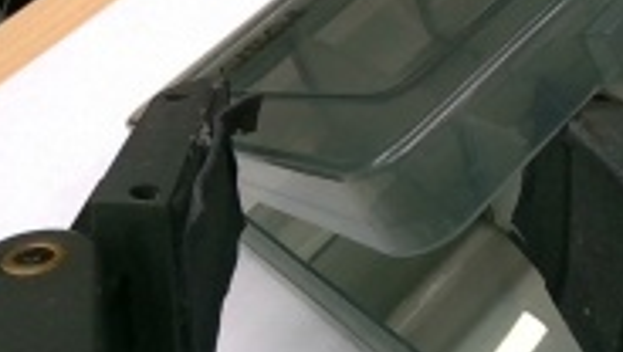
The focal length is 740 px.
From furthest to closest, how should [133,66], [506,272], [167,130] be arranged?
1. [133,66]
2. [506,272]
3. [167,130]

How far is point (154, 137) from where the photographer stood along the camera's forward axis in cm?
9.4

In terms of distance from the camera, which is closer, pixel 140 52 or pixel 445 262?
pixel 445 262

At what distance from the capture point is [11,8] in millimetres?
1764

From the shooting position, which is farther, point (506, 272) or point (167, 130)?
point (506, 272)

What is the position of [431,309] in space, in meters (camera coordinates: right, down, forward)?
(0.029, 0.032, 0.180)

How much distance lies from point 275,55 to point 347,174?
0.106m

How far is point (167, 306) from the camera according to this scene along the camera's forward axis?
0.080 m

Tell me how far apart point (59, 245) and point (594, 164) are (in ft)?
0.202

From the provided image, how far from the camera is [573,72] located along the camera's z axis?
0.325 feet

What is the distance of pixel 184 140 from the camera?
9.2 centimetres

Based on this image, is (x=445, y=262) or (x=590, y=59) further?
(x=445, y=262)

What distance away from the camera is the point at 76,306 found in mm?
67

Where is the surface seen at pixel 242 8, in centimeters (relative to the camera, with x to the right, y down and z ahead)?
(-2.8, -6.9, 30.1)

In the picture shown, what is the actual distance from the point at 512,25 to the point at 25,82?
269 millimetres

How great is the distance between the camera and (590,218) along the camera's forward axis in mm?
89

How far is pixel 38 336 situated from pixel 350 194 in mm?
47

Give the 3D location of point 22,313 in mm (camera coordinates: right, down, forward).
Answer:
(-26, 12, 67)

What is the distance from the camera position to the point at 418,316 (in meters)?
0.180

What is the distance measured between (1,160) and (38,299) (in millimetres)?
240

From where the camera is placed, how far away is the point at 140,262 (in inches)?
3.12

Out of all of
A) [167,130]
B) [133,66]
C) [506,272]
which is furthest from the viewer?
[133,66]

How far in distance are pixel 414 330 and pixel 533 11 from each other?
0.099 meters
